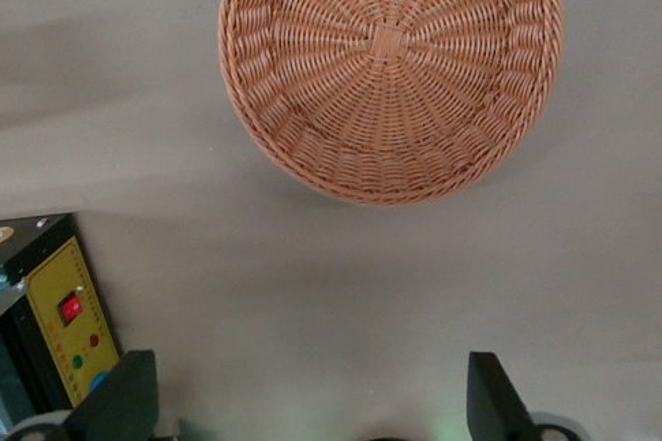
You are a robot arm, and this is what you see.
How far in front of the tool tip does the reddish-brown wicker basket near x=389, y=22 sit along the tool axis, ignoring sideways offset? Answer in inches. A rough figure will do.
~14in
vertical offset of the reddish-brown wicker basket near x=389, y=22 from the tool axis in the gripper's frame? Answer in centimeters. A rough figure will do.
15cm up
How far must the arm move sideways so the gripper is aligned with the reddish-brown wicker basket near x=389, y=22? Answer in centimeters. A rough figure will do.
5cm to the right
